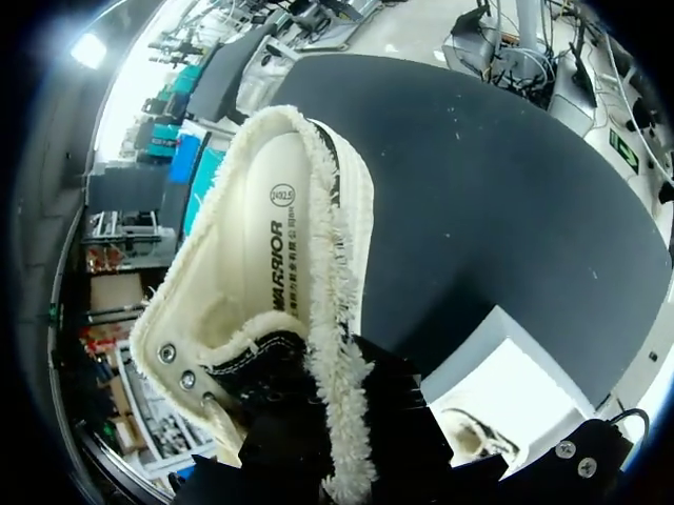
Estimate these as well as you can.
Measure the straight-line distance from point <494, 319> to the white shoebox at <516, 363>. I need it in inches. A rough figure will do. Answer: 4 inches
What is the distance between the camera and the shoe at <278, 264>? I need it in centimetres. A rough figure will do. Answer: 11 centimetres
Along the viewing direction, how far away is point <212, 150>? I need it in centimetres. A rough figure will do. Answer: 49 centimetres
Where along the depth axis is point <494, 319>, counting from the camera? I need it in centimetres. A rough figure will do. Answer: 26 centimetres
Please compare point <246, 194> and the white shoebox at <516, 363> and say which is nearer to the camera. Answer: point <246, 194>
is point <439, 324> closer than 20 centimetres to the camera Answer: no
